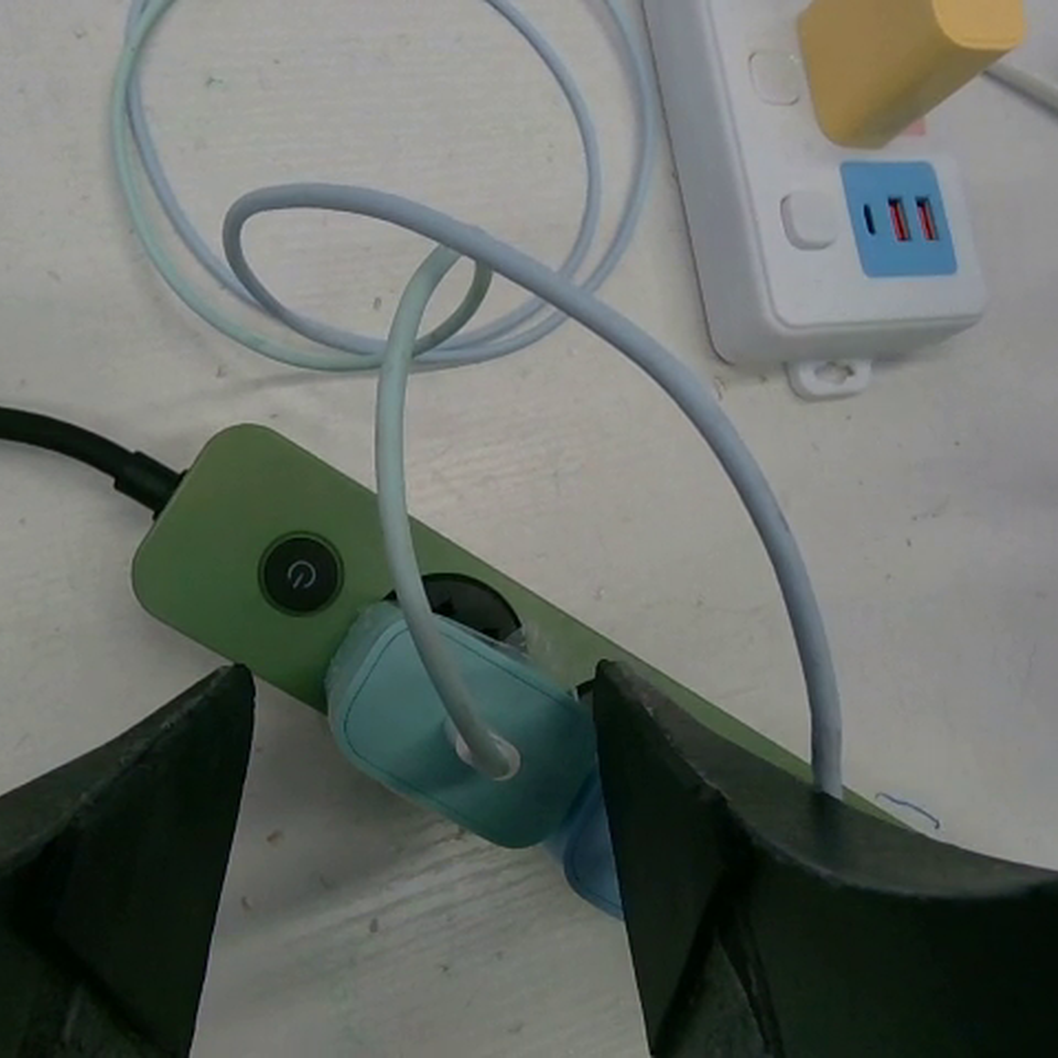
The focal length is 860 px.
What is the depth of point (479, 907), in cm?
20.7
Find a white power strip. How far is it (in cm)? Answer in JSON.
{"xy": [834, 252], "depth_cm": 22.8}
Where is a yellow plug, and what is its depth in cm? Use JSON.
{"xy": [887, 60], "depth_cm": 20.9}
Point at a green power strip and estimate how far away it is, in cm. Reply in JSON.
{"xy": [265, 523], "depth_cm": 17.4}
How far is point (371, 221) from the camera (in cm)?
22.2
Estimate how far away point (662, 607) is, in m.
0.232
